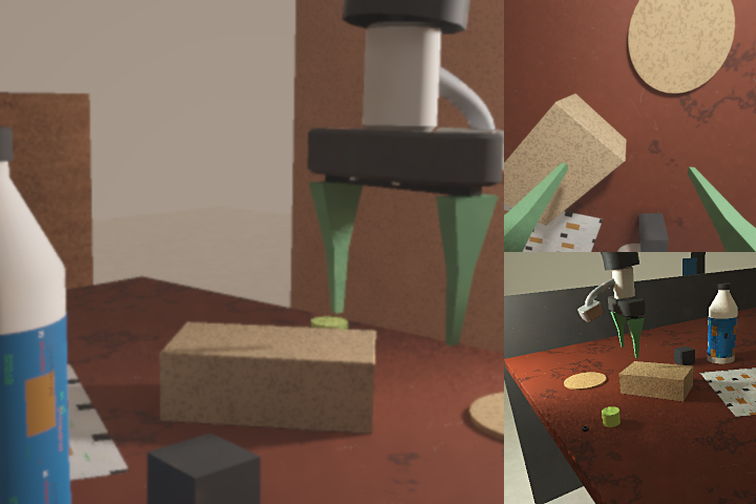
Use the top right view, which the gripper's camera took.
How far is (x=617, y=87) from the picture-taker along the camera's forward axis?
0.149 meters

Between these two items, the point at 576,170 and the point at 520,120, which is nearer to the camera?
the point at 576,170

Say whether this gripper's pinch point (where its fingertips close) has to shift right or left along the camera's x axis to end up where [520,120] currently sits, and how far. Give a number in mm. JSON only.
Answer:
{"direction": "left", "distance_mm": 128}

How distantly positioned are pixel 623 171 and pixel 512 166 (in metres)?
0.123

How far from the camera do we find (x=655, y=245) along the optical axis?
0.192 meters

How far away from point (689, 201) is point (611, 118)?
17.7cm

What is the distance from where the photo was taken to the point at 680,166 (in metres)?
0.188

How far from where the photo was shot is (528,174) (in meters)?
0.136

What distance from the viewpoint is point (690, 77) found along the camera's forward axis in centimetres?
14.2

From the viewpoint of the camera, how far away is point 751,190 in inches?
8.08

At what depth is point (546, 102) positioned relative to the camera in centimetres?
15.5

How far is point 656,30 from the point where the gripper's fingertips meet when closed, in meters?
0.125

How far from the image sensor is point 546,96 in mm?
152

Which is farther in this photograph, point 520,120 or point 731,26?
point 520,120

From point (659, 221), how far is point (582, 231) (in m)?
0.135

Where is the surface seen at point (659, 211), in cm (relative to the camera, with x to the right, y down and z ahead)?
(4.8, 13.7, 22.1)

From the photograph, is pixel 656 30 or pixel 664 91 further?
pixel 664 91

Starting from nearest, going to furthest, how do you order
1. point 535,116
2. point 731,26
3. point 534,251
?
point 731,26
point 535,116
point 534,251

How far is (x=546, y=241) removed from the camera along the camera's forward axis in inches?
9.75

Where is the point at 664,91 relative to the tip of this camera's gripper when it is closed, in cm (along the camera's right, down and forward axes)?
(3.9, -6.9, 4.0)

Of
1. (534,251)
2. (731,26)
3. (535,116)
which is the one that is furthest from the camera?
(534,251)

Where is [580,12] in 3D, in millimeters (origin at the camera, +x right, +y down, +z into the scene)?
(-45, -103, 125)

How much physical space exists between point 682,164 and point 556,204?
0.160 metres

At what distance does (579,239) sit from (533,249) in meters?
0.095

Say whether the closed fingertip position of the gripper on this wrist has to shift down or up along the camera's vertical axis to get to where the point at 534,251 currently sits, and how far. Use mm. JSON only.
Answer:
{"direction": "down", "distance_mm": 204}

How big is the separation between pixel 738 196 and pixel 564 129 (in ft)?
0.854

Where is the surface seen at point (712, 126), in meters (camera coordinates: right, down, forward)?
(0.099, 0.000, 0.167)
